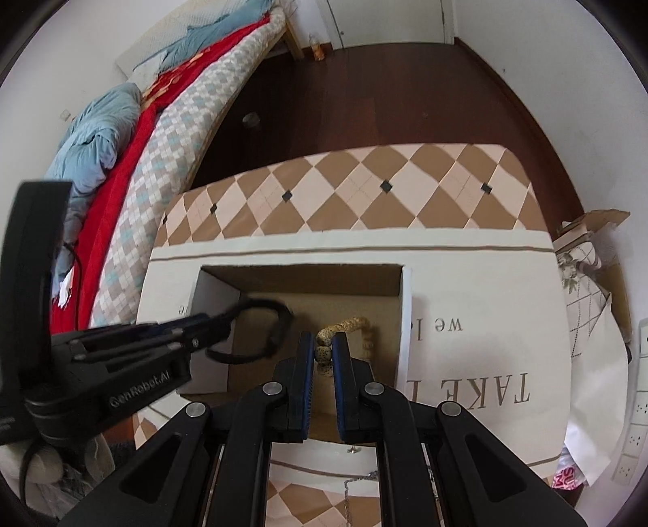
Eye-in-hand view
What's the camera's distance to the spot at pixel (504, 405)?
15.8 cm

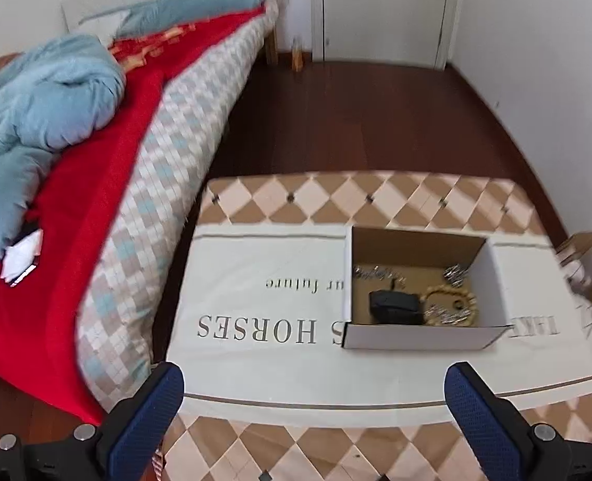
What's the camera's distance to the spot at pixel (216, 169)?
126.2 cm

